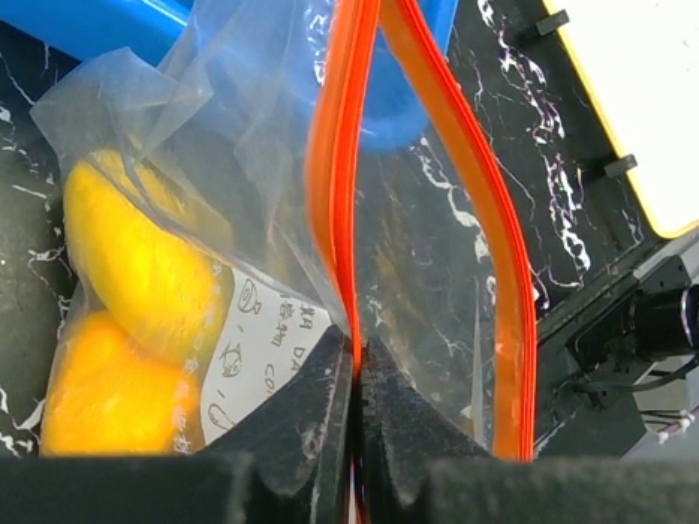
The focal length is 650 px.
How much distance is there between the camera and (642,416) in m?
0.583

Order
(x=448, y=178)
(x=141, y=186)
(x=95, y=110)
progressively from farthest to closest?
(x=448, y=178), (x=95, y=110), (x=141, y=186)

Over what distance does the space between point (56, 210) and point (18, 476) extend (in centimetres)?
35.6

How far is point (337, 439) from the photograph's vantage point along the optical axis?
0.084 meters

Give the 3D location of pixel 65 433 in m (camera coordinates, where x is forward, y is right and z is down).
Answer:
(0.288, -0.126, 0.076)

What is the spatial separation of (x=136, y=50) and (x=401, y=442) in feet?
0.917

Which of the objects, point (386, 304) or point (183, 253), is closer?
point (183, 253)

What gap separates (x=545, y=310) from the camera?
54.3 cm

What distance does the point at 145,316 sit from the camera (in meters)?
0.295

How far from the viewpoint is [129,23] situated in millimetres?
285

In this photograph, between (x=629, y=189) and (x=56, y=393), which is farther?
(x=629, y=189)

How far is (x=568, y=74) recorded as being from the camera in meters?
0.622

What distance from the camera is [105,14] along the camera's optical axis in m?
0.285

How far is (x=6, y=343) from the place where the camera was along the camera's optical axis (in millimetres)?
333

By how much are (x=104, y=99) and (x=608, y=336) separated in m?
0.454

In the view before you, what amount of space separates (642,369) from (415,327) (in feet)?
0.804

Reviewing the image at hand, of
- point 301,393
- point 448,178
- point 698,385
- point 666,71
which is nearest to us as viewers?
point 301,393

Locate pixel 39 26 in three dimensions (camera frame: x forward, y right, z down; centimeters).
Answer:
(32.1, -15.3, -11.7)

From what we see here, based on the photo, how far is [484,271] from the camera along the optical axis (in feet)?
1.695

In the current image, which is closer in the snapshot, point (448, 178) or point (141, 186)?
point (141, 186)

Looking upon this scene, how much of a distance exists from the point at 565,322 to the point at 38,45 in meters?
0.444

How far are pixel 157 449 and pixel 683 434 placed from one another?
526mm

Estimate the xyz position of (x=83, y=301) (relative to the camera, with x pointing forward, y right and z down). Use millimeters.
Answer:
(321, -131, 20)
